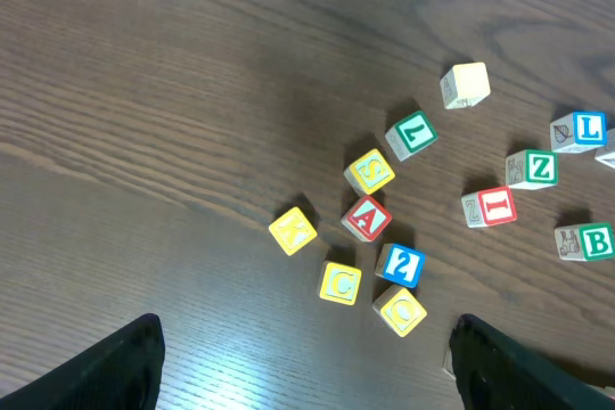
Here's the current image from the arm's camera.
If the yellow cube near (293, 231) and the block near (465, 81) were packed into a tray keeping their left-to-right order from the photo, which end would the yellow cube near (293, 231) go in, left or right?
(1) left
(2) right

(1) left

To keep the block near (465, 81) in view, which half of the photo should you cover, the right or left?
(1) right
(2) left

(2) left

